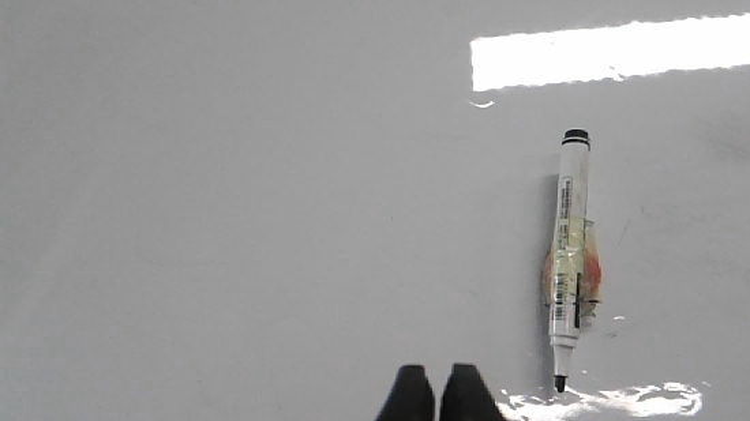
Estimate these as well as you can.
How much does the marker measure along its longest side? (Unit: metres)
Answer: Roughly 0.14 m.
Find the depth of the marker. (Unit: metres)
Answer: Roughly 0.34 m.
